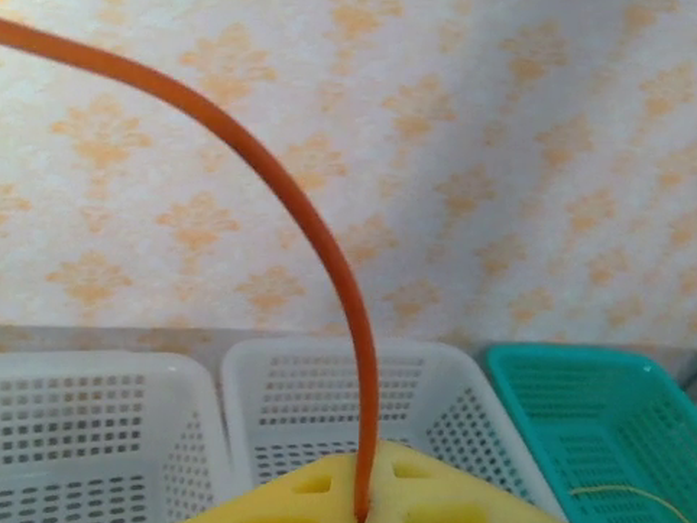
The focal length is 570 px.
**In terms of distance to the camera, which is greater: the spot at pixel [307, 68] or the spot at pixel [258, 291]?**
the spot at pixel [258, 291]

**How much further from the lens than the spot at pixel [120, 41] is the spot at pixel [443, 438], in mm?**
241 mm

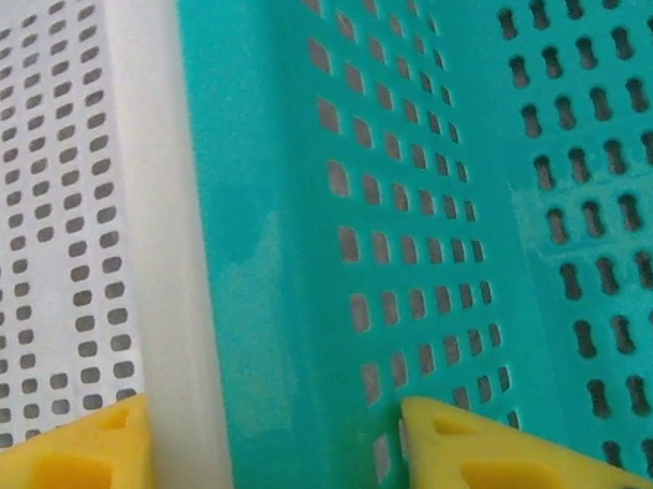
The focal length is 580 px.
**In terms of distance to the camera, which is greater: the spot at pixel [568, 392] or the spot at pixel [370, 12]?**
the spot at pixel [568, 392]

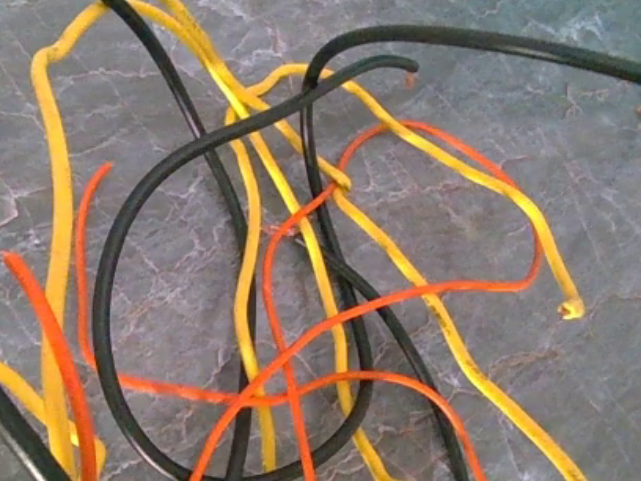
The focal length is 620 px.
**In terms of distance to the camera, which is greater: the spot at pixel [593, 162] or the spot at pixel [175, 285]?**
the spot at pixel [593, 162]

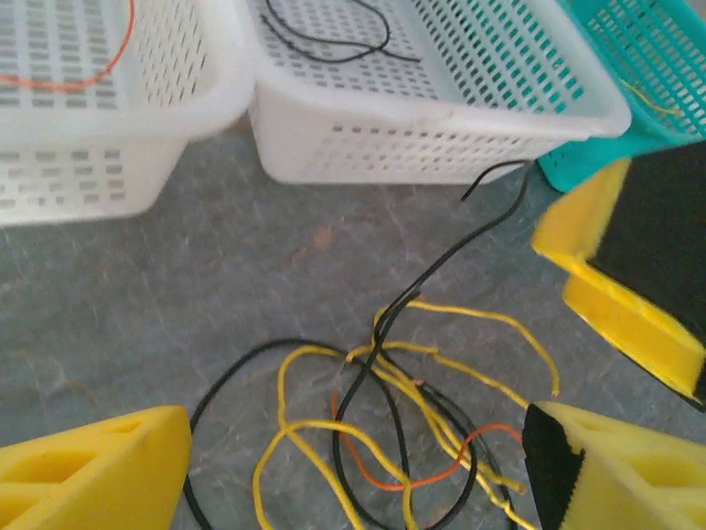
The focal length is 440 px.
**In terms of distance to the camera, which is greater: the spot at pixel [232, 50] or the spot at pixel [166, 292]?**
the spot at pixel [166, 292]

